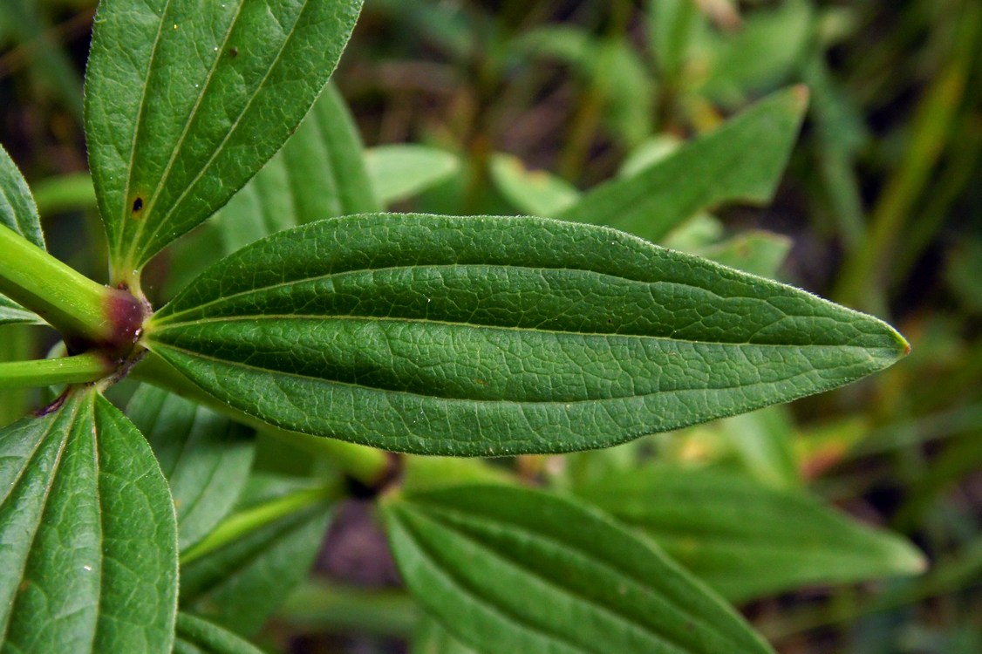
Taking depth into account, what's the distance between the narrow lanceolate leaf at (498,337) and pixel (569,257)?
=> 0.011 m
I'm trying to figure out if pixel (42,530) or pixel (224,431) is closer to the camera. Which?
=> pixel (42,530)
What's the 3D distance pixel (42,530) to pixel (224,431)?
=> 0.033 m
